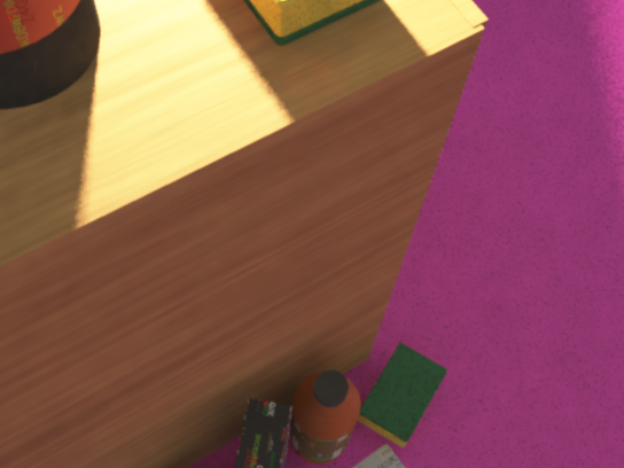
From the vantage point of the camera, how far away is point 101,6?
1.434 feet

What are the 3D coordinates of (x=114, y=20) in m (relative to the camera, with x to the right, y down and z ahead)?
(-0.100, -0.108, 0.433)

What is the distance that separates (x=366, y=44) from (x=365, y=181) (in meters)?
0.108

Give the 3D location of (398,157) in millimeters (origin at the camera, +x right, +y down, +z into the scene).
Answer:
(53, -47, 520)

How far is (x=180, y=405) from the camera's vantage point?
0.684 m

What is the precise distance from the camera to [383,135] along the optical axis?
482mm

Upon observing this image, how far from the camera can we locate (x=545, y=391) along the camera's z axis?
927mm

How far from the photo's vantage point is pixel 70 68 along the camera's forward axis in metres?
0.405

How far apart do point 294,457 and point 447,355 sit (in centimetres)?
20.4

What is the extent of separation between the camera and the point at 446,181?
3.412 feet

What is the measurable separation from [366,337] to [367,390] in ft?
0.310

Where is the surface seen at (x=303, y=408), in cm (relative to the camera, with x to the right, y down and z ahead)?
(-0.8, 15.8, 76.7)

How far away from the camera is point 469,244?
1.003m

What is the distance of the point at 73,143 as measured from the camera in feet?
1.312

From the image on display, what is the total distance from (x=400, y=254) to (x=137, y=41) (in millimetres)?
322

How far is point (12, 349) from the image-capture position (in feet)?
1.444
